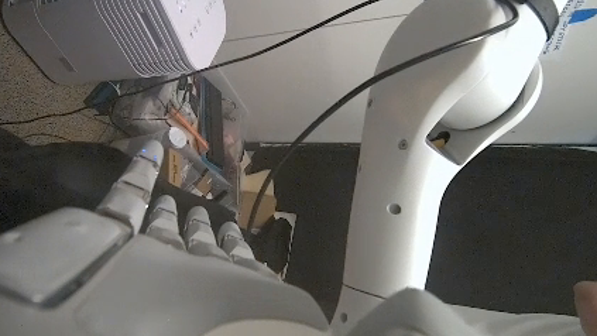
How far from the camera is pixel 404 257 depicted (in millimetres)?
257

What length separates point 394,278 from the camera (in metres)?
0.254

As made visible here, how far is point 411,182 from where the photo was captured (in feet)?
0.908

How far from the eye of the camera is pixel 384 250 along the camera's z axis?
0.846 ft

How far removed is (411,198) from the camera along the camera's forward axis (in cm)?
27.5
